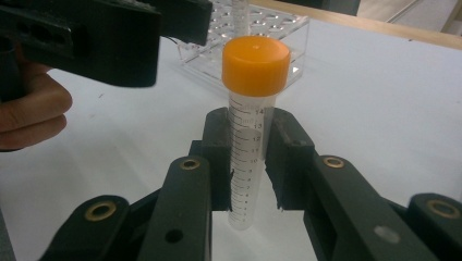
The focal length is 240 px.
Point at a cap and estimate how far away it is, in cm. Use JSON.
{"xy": [254, 58], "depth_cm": 6.1}
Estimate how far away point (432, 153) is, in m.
0.20
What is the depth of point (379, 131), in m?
0.23
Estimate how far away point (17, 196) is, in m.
0.21
